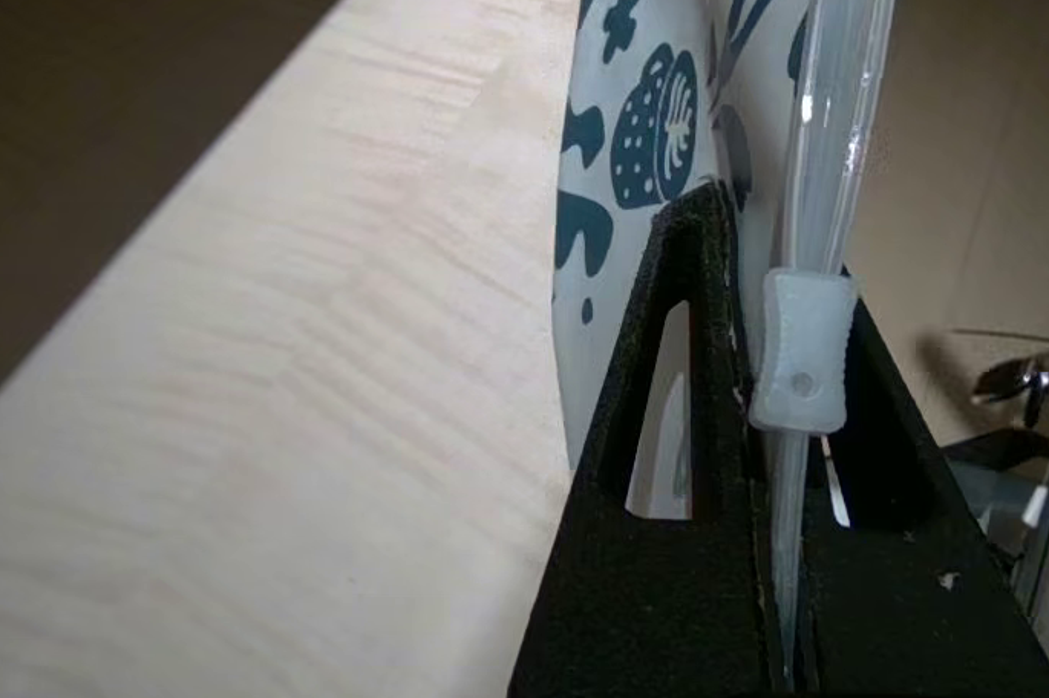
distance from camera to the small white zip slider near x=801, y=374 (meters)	0.091
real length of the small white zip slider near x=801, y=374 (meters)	0.015
